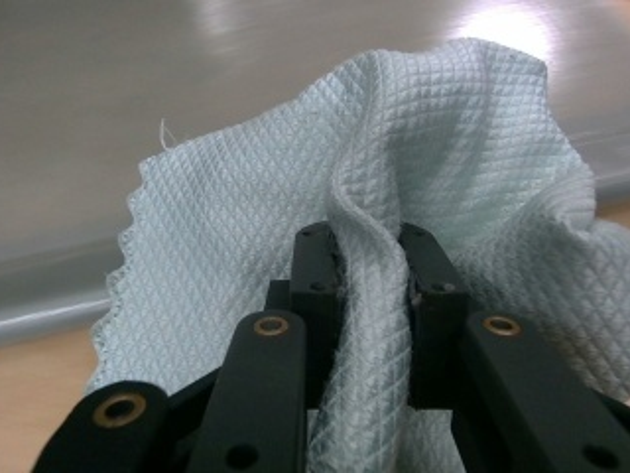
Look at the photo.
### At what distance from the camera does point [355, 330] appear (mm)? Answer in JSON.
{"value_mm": 76}

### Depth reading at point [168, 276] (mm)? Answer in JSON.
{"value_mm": 141}

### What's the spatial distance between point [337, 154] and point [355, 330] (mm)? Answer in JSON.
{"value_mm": 55}

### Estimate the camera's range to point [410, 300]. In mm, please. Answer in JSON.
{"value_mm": 77}

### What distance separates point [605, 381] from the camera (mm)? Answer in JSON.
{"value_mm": 81}

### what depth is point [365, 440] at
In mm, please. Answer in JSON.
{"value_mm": 69}

